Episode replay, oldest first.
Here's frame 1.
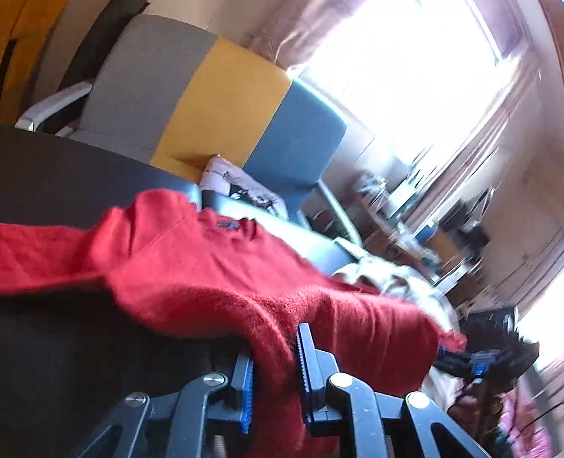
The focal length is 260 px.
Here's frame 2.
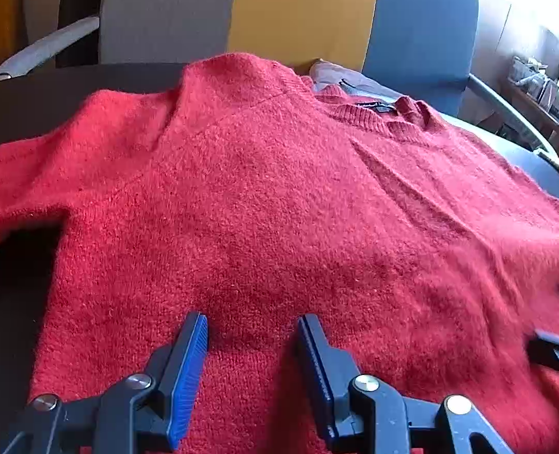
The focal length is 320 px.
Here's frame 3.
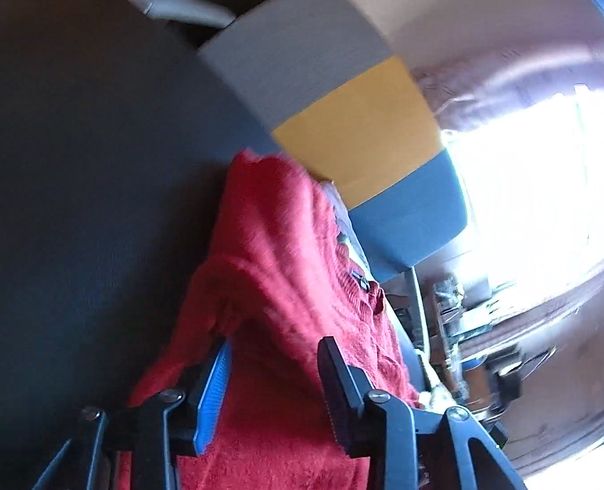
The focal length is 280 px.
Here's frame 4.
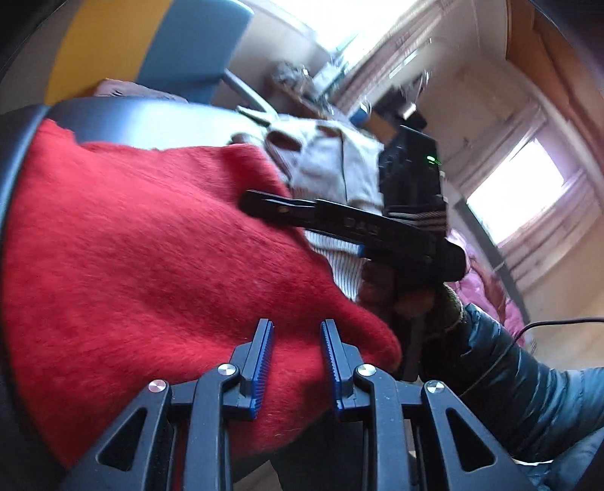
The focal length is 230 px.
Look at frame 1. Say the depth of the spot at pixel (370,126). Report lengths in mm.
Somewhere near 1237 mm.

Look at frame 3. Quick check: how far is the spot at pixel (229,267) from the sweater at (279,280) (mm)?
That's roughly 28 mm.

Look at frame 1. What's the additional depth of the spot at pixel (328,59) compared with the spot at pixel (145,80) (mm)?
Something like 199 mm.

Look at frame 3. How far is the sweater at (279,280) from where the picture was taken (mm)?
Estimated at 139 mm.

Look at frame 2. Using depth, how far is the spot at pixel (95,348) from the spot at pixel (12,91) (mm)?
Roughly 360 mm in a straight line.

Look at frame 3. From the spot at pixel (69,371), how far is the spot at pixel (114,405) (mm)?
Around 26 mm.

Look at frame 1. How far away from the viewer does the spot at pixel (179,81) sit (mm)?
It's roughly 806 mm from the lens.

